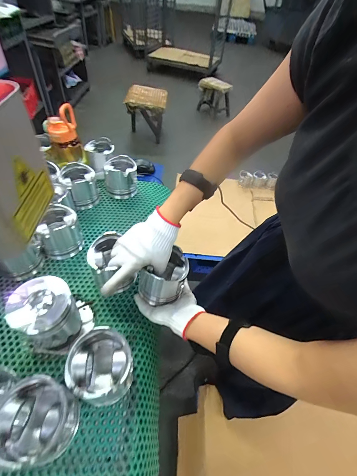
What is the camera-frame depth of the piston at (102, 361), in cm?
38.8
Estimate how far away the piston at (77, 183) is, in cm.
67.4
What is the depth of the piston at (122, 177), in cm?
71.7
